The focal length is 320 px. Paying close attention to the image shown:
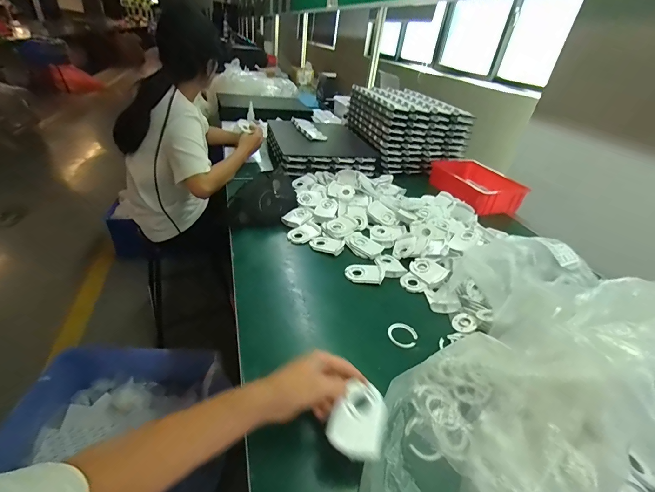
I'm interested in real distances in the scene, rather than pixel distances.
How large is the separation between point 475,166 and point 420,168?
216mm

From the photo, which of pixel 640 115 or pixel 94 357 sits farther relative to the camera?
pixel 94 357

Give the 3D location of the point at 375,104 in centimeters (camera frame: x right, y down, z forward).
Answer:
(19.4, -57.5, 129.5)

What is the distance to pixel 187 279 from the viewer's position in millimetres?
1870

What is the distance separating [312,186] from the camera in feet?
3.376

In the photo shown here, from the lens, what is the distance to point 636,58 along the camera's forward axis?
96.0 cm

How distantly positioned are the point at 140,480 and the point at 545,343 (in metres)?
0.491

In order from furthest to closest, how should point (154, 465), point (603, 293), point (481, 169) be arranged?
point (481, 169), point (603, 293), point (154, 465)

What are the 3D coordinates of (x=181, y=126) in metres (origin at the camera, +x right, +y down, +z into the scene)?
(-0.466, -0.381, 1.012)

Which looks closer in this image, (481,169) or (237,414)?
(237,414)

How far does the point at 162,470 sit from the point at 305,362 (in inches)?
7.14

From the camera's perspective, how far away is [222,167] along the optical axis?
1.038 metres

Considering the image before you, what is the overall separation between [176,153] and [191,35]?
37.2 cm

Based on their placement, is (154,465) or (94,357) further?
(94,357)

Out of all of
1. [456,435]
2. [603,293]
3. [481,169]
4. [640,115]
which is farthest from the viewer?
[481,169]

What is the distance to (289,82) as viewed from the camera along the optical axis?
252.8 centimetres

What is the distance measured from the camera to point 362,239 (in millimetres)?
812

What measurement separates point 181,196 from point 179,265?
2.632 feet

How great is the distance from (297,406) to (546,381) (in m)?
0.314

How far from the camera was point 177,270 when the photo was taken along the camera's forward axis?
184.9 centimetres

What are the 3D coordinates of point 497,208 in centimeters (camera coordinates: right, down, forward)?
(60.0, -13.4, 112.2)

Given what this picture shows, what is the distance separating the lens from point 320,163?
3.867 feet

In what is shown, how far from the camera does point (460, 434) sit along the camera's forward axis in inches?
16.82
